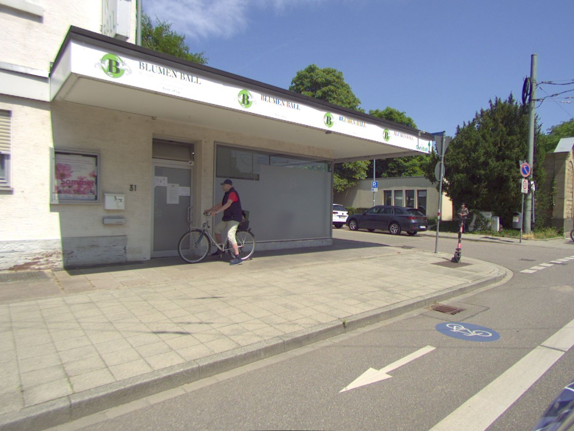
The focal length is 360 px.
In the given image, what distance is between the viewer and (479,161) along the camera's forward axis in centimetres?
1797

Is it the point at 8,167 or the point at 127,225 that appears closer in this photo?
the point at 8,167

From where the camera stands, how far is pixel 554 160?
63.1 feet

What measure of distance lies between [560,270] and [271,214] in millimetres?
7345

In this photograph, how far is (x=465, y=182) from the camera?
18398mm

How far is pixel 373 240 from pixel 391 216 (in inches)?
166

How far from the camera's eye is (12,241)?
6301 millimetres

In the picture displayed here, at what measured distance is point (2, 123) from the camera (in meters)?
6.21

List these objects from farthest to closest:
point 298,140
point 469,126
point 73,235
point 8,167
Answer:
point 469,126 → point 298,140 → point 73,235 → point 8,167

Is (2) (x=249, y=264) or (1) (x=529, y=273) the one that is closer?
(2) (x=249, y=264)

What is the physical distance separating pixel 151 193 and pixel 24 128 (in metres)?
2.55

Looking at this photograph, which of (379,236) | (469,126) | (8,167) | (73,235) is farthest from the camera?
(469,126)

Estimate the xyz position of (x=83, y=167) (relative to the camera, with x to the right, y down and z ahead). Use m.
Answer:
(-3.99, -0.90, 7.00)

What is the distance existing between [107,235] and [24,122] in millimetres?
2417

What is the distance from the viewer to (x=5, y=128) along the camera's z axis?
246 inches

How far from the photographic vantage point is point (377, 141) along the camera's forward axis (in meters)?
10.2

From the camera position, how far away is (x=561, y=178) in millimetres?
19016

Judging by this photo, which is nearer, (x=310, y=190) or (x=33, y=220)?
(x=33, y=220)

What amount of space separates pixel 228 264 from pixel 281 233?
2.84 meters

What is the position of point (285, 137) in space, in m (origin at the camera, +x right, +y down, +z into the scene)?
(-0.04, -2.08, 9.83)

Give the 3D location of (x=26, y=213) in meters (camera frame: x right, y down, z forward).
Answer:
(-4.67, -0.04, 6.43)

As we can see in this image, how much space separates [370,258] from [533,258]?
5233 mm

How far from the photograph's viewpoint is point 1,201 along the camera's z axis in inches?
245
